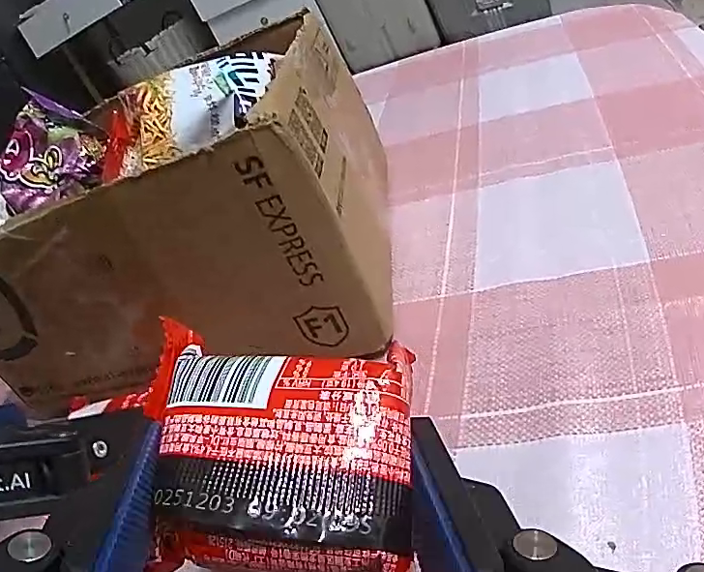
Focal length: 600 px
**what depth is the point at (x=402, y=119) at
(Unit: cm) No need to be exact.**
47 cm

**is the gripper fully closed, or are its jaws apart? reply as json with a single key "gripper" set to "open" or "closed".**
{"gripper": "open"}

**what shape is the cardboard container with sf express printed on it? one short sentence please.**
it's a rectangular box with an open top.

**The point at (x=345, y=173) or the red snack pack near (x=291, y=461), farther from camera?**
the point at (x=345, y=173)

**Looking at this photo, what's the depth of the point at (x=651, y=319)? (Unit: cm) No need to be exact.**
22 cm

**I want to know how far the point at (x=570, y=123) is from the camera. (Unit: cm) No need to be exact.**
36 cm

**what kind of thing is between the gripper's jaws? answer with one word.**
packet

